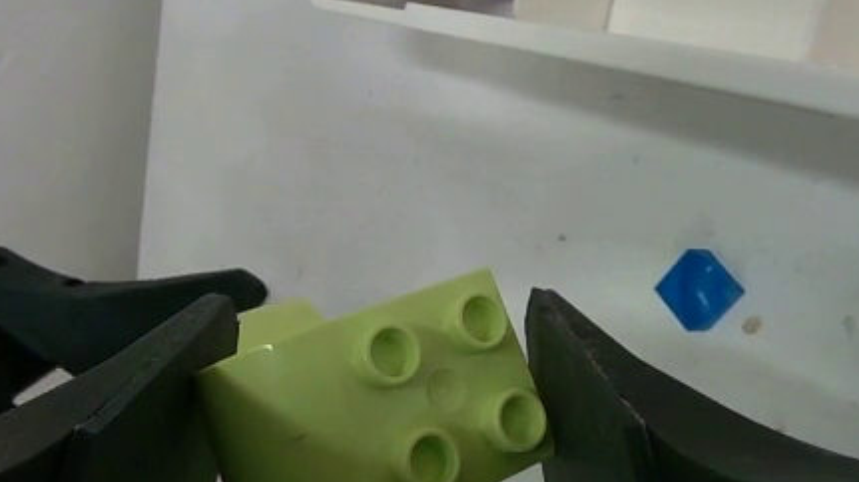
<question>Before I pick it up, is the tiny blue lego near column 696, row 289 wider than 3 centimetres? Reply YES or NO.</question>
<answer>NO</answer>
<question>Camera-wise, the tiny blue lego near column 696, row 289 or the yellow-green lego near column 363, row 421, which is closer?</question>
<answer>The yellow-green lego</answer>
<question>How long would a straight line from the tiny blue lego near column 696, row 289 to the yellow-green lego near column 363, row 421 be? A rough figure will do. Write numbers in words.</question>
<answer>Twelve centimetres</answer>
